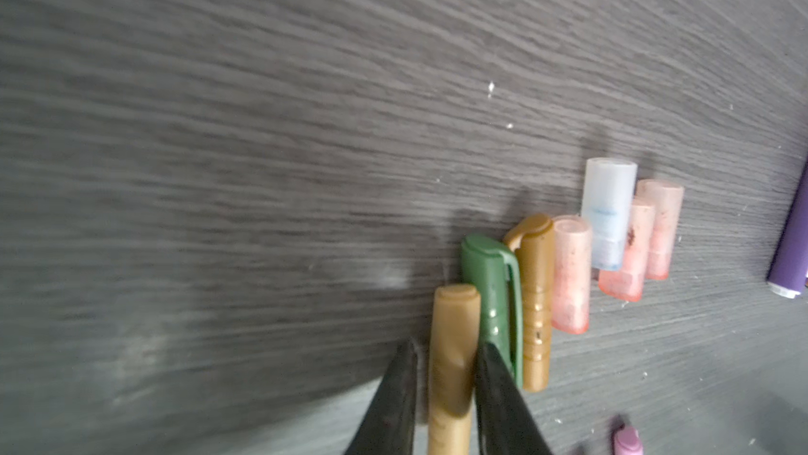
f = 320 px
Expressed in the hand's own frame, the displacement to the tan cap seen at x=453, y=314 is 0.3 centimetres right, 1.9 centimetres up and 0.1 centimetres forward.
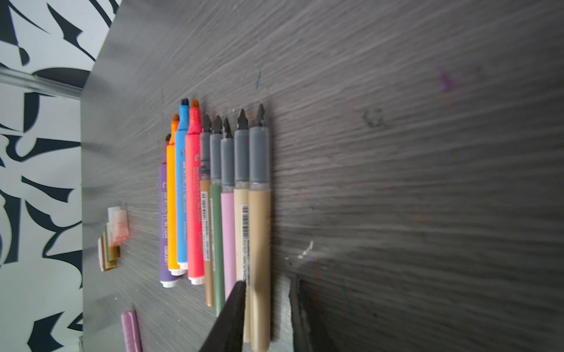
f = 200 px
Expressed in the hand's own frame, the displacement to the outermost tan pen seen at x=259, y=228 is 0.4 centimetres left, 2.0 centimetres up and 1.9 centimetres forward.
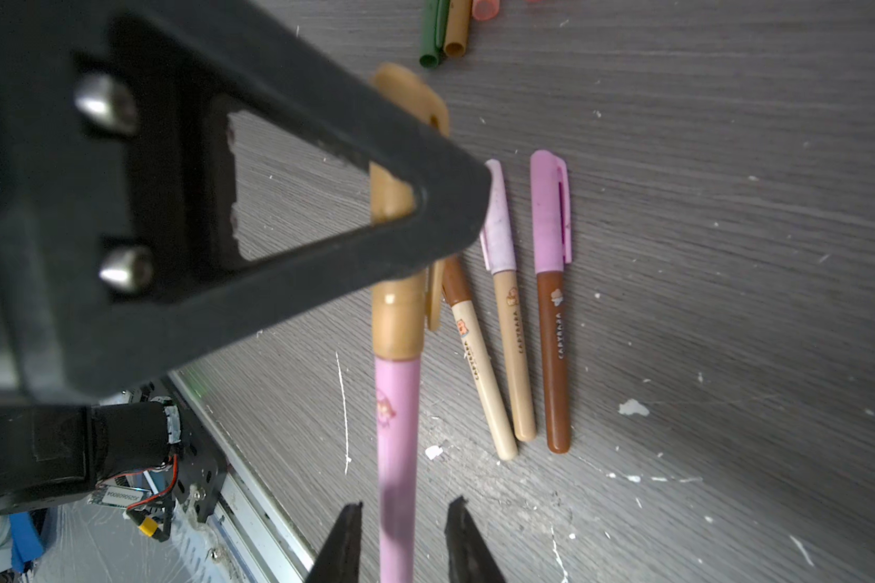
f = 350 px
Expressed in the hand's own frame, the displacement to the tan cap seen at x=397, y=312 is 0.1 centimetres left, 5.3 centimetres up and 1.0 centimetres forward.
